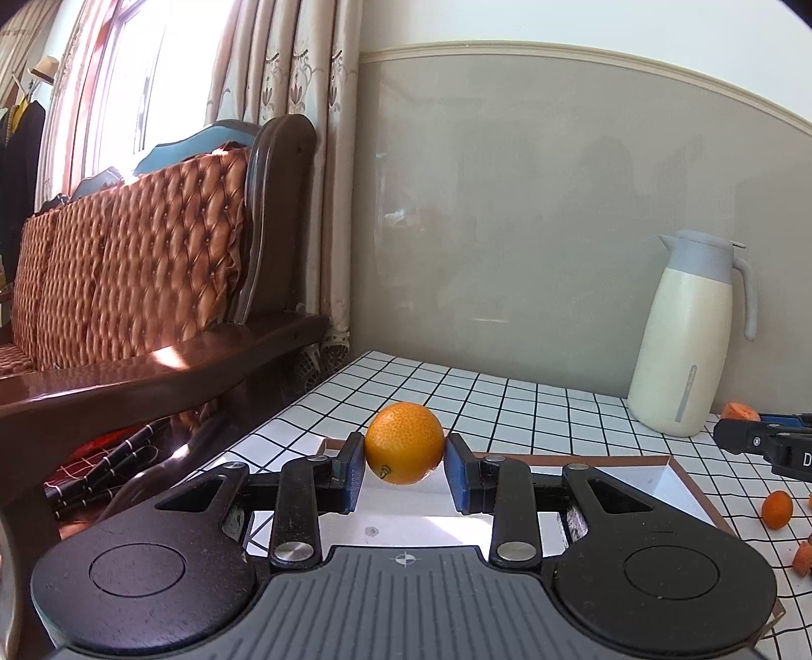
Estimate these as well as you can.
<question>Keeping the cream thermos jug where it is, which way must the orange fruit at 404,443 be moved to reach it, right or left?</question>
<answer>right</answer>
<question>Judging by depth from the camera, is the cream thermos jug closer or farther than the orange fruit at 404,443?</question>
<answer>farther</answer>
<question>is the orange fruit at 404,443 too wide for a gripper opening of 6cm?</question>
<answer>Nope.</answer>
